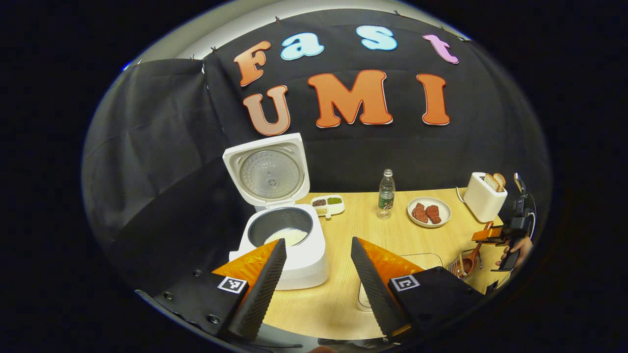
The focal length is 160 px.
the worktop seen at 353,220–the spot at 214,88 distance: 128.9 cm
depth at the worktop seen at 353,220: 59.8 cm
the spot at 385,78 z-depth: 48.0 cm
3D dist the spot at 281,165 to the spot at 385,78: 59.5 cm
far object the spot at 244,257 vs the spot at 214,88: The spot at 214,88
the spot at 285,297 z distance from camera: 31.8 cm
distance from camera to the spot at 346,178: 81.7 cm
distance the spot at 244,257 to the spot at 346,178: 75.4 cm
